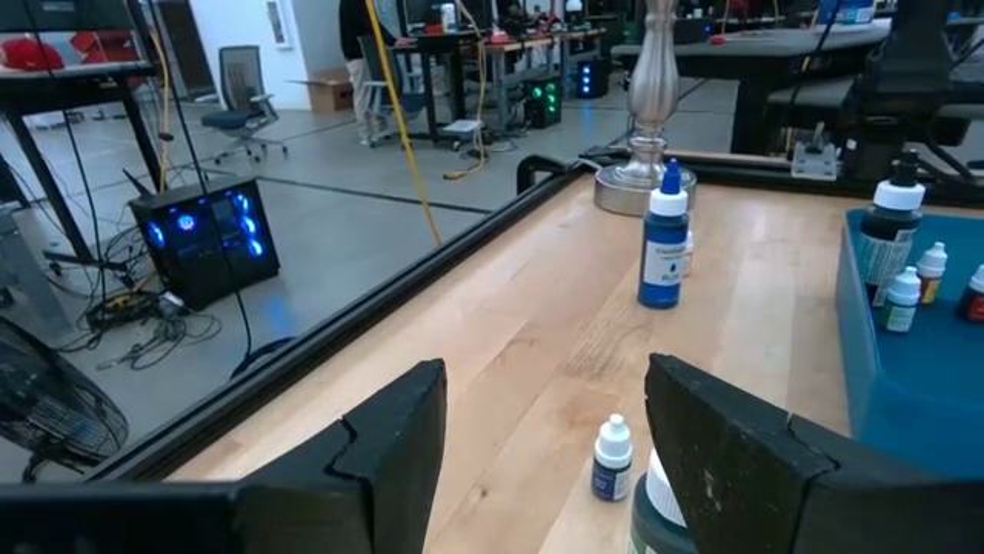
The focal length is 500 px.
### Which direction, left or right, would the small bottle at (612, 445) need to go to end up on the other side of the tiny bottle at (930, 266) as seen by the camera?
right

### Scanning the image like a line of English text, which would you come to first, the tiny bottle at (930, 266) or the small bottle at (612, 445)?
the small bottle

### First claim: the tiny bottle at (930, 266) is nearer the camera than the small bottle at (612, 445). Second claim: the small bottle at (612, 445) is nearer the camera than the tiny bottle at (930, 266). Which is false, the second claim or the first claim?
the first claim

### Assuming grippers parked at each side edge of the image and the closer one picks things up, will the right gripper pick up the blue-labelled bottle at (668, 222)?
yes

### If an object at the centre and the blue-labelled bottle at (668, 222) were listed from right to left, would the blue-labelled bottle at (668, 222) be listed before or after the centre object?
before

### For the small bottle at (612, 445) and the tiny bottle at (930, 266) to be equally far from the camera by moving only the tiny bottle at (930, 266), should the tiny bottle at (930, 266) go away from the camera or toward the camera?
toward the camera

